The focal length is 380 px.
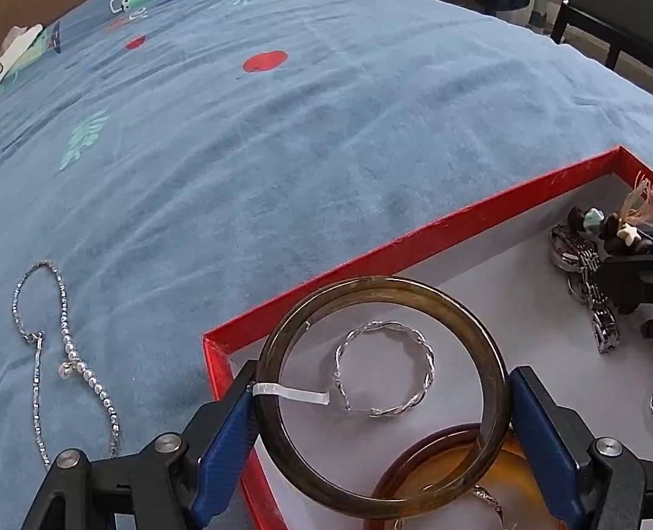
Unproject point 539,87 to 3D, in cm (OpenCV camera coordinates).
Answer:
(15.3, -13.5, 22.4)

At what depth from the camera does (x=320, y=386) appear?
0.137 metres

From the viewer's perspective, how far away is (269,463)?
0.119m

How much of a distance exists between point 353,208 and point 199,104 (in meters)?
0.196

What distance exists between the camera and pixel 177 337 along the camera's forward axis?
0.153 meters

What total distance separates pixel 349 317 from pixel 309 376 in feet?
0.094

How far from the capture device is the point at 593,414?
10.6 cm

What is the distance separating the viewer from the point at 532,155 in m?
0.181

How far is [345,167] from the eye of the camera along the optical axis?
0.660 ft

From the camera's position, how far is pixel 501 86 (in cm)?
22.7

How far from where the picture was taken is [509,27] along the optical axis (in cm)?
33.4

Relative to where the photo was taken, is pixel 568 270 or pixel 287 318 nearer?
pixel 287 318

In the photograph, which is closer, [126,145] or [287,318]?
[287,318]

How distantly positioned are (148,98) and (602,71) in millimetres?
454

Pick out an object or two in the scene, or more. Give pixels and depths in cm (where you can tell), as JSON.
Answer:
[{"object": "blue bedspread", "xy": [319, 98], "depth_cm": 25.1}, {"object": "twisted silver bracelet", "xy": [386, 369]}, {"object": "red box", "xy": [398, 250], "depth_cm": 12.9}, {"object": "pearl chain", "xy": [73, 355]}, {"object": "watch", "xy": [594, 305], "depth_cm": 12.6}, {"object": "dark brown bangle", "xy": [380, 403]}]

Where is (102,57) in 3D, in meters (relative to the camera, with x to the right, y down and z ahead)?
(-0.426, -0.370, 0.519)

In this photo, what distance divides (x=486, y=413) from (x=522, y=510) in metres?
0.044

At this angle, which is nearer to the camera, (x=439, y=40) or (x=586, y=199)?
(x=586, y=199)
